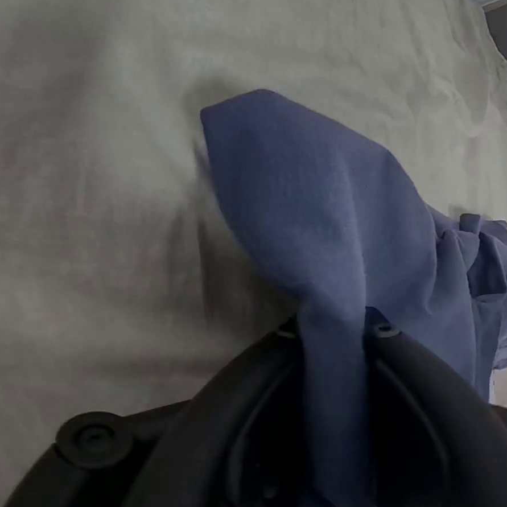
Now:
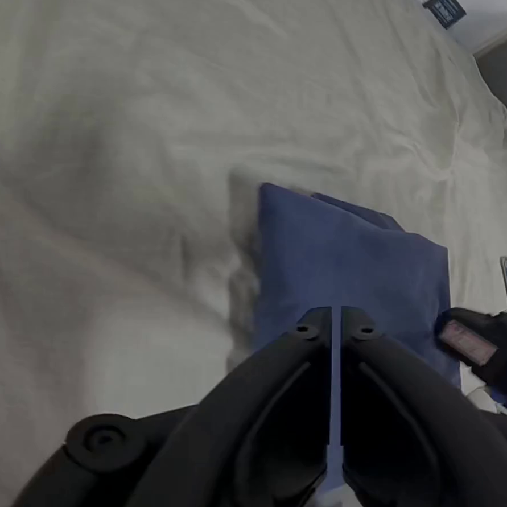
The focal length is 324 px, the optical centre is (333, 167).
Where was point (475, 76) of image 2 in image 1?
[485, 29]
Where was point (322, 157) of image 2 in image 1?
[380, 93]
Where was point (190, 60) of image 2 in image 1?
out of view
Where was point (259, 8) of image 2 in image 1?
out of view
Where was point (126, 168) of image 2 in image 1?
[93, 84]
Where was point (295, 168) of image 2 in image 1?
[354, 104]
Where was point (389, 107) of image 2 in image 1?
[431, 44]
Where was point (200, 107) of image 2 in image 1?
out of view
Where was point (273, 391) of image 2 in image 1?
on the gripper
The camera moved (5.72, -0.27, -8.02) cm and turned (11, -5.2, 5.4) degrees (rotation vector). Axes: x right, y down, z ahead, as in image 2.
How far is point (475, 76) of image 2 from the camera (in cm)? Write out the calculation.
Same point in image 1: (485, 29)
Lens distortion: too large to triangulate
Depth by eye ~ 111.1 cm
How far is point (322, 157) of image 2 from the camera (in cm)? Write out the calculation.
Same point in image 1: (380, 93)
Lens distortion: small
Corrected for the turn = (380, 93) rotated by (-11, 5.2, -5.4) degrees = (405, 150)
Parallax in x = 405 - 322 = 83 px
Pixels from centre = 405 - 333 = 72 px
Depth = (focal length * move right - pixels from centre * move ahead) / parallax = (324 * 5.72 - 72 * (-8.02)) / 83 = (1853.28 - (-577.44)) / 83 = 2430.72 / 83 = 29.3 cm
